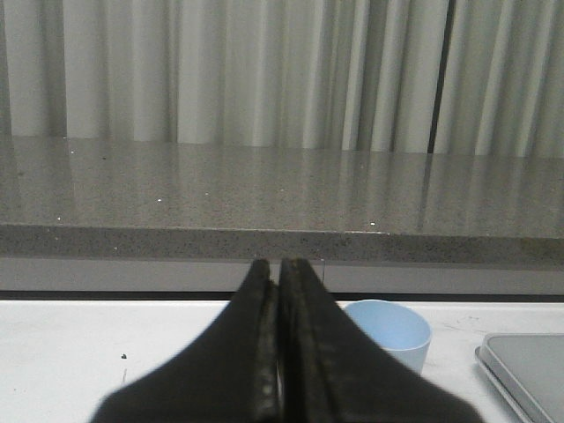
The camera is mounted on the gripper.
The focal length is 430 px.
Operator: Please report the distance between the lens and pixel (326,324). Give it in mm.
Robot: 83
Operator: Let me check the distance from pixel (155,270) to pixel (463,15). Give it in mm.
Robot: 980
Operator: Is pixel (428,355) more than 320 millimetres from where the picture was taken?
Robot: yes
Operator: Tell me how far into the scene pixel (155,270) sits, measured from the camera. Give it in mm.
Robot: 540
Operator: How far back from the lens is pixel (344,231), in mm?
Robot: 543
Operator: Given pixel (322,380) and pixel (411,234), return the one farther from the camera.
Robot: pixel (411,234)
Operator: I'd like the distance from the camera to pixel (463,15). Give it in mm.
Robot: 1088
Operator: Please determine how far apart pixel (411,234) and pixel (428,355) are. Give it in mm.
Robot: 146
